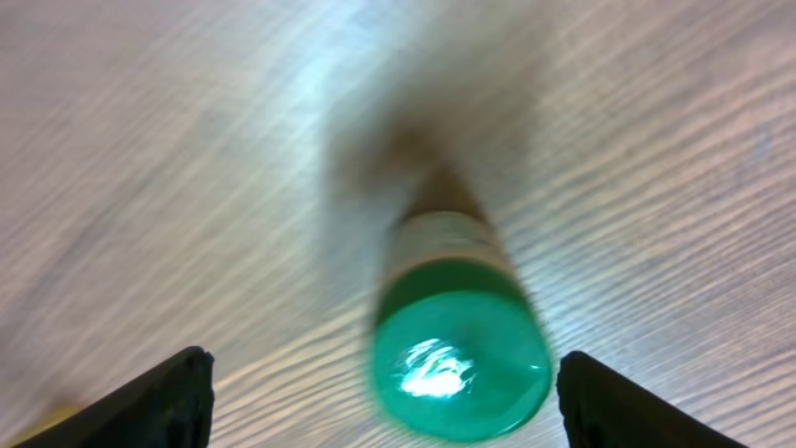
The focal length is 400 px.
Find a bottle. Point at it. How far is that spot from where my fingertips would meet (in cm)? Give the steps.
Where the fingertips would meet: at (393, 370), depth ~ 9.5 cm
Bottle: at (460, 356), depth ~ 12.5 cm
Forward = object depth - fingertip depth = 12.5 - 9.5 = 3.0 cm
Right of the fingertips ~ 2.1 cm
Down from the fingertips ~ 0.7 cm
Distance = sqrt(forward**2 + right**2 + down**2) = sqrt(3.0**2 + 2.1**2 + 0.7**2) = 3.7 cm
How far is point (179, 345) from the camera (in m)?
0.235
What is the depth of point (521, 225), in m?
0.202
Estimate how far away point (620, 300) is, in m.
0.214
